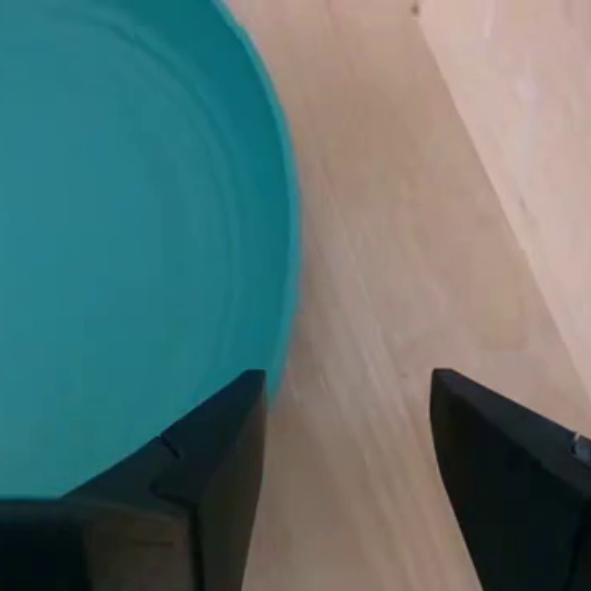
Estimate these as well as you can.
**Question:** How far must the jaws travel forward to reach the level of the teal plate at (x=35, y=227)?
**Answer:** approximately 0.069 meters

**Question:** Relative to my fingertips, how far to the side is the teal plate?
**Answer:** left: 0.093 meters

